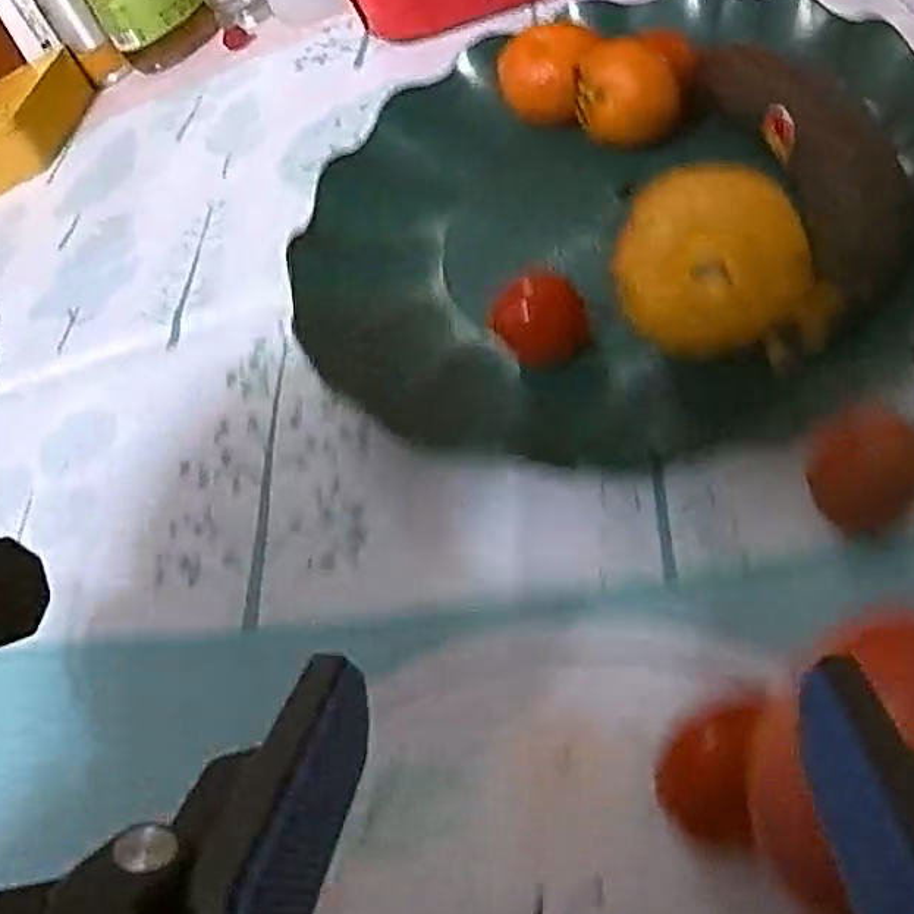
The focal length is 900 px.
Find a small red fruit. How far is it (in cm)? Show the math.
Pixel: (542, 319)
Opposite edges: (510, 284), (574, 356)
Size in the image = √((574 - 510)² + (356 - 284)²) = 96 px
Physical size ≈ 2.8 cm
Distance = focal length × physical size / size in the image = 900 × 2.8 / 96 = 26.2 cm
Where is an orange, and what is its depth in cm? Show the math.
Pixel: (631, 100)
Opposite edges: (578, 92), (681, 92)
Size in the image = 681 - 578 = 103 px
Physical size ≈ 3.6 cm
Distance = focal length × physical size / size in the image = 900 × 3.6 / 103 = 31.5 cm
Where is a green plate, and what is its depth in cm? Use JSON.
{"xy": [459, 192], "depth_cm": 33.8}
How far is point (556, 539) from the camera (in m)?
0.244
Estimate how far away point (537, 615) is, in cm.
23.2
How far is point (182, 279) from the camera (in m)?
0.369
